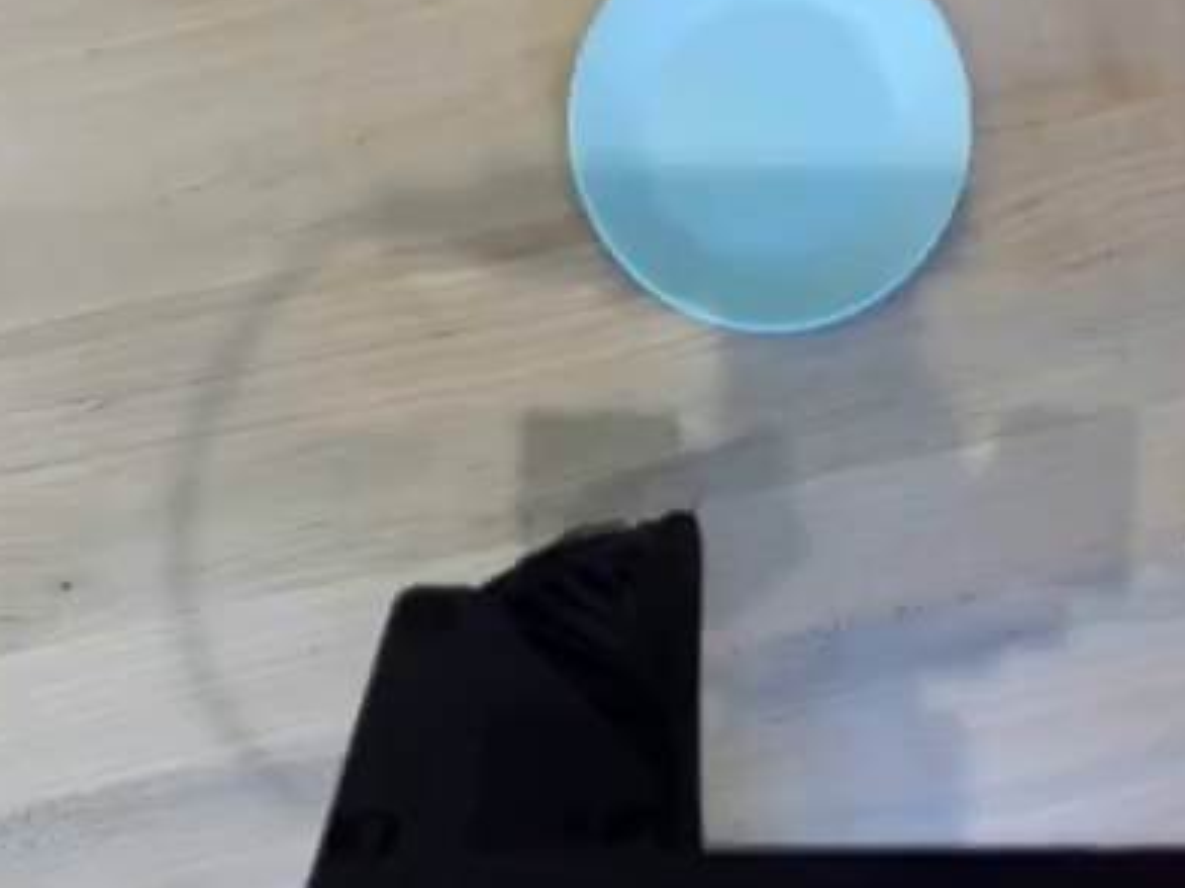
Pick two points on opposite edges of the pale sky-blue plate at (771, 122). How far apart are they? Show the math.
Actual size ≈ 11.5 cm
Opposite edges: (565, 124), (971, 124)
Size in the image = 971 - 565 = 406 px
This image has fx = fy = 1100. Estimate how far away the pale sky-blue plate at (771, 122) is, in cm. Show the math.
Distance = focal length * actual size / size in the image = 1100 * 11.5 / 406 = 31.2 cm
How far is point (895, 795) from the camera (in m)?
0.352
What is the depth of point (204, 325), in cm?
31.9
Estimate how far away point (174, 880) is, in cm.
34.0
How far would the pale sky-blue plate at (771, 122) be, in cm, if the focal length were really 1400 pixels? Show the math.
Distance = focal length * actual size / size in the image = 1400 * 11.5 / 406 = 39.7 cm
